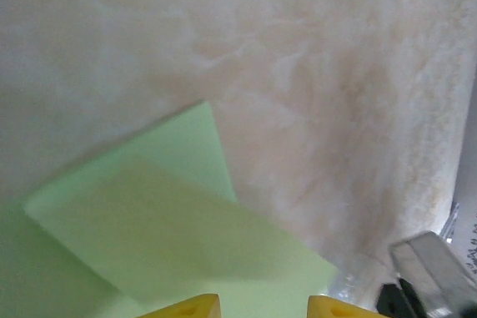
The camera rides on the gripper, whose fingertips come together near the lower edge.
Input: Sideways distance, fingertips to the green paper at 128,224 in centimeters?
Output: left: 3.8 centimetres
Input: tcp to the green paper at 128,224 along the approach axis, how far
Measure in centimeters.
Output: 0.9 centimetres
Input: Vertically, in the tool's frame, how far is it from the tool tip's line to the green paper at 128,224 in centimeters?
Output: up: 2.3 centimetres
